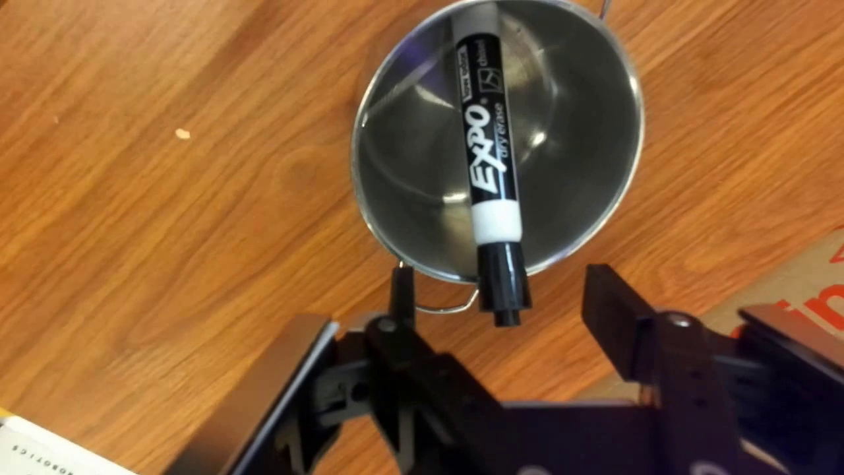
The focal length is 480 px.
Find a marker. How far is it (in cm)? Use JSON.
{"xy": [493, 192], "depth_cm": 17.8}
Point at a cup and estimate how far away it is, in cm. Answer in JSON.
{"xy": [570, 74], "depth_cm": 19.3}
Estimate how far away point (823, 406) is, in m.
0.099
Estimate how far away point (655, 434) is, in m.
0.089
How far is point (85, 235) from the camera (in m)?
0.228
